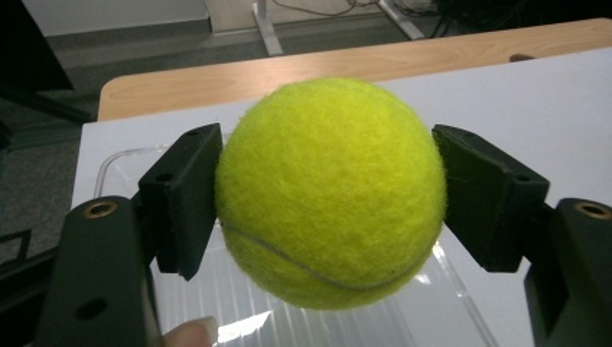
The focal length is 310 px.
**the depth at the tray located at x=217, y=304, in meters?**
0.200 meters

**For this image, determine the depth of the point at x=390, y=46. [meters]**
0.444 meters

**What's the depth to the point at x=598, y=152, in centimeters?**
30.9 centimeters

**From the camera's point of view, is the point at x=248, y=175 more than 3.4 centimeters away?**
yep

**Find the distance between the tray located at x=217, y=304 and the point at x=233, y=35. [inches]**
66.8 inches

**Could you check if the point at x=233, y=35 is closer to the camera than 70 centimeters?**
nope

